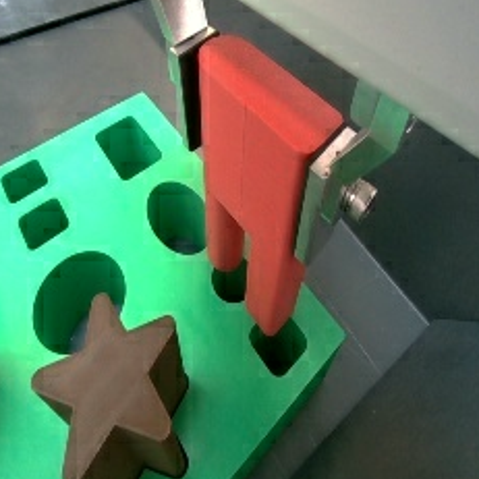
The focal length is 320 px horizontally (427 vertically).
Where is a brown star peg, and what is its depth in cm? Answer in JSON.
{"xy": [119, 395], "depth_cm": 11.5}
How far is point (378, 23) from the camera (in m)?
0.068
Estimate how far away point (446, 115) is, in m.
0.066
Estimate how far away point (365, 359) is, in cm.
23.1
